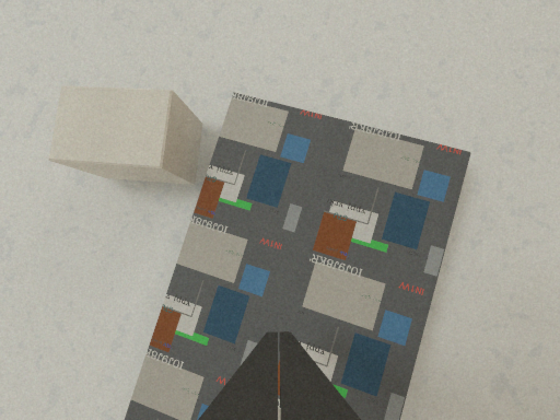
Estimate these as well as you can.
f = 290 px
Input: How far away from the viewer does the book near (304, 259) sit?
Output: 155 millimetres
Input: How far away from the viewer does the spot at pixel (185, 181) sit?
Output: 174 millimetres
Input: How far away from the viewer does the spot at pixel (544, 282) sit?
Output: 160 millimetres
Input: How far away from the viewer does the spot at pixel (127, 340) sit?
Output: 180 millimetres
